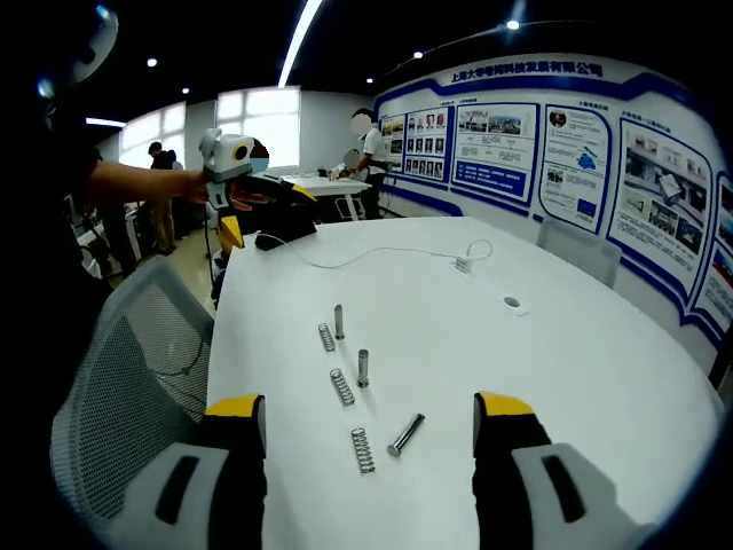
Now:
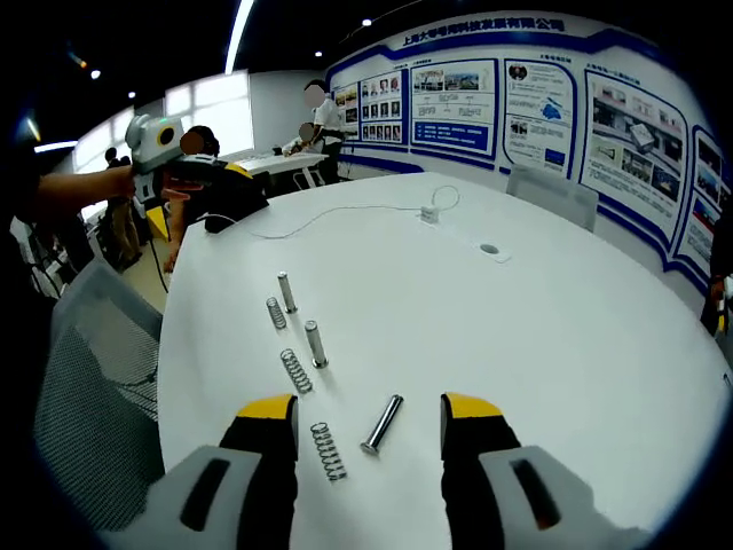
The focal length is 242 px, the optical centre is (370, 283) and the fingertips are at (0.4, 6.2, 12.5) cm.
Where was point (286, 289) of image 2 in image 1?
[339, 319]
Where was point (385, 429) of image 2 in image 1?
[408, 437]
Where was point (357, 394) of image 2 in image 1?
[389, 409]
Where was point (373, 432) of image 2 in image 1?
[398, 438]
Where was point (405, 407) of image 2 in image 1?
[424, 423]
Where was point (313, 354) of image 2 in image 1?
[358, 375]
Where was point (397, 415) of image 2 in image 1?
[418, 429]
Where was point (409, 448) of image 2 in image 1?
[426, 454]
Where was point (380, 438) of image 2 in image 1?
[404, 443]
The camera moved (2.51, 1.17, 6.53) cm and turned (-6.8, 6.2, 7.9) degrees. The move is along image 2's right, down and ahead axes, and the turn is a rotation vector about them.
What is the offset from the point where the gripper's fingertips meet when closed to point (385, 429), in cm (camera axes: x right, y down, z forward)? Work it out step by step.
Same point in image 1: (408, 437)
Lens distortion: too large to triangulate
Estimated depth ≈ 17.6 cm
Right of the camera ≈ 1.2 cm
Down from the camera ≈ 12.2 cm
Offset = (right, down, depth) − fingertips = (1.2, 12.2, 17.6) − (0.4, 6.2, 12.5) = (0.8, 6.0, 5.1) cm
Between the fingers? no
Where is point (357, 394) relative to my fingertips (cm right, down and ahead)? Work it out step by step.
Same point in image 1: (389, 409)
Lens distortion: too large to triangulate
Estimated depth ≈ 21.1 cm
Right of the camera ≈ -1.2 cm
Down from the camera ≈ 10.5 cm
Offset = (right, down, depth) − fingertips = (-1.2, 10.5, 21.1) − (0.4, 6.2, 12.5) = (-1.6, 4.3, 8.6) cm
Between the fingers? no
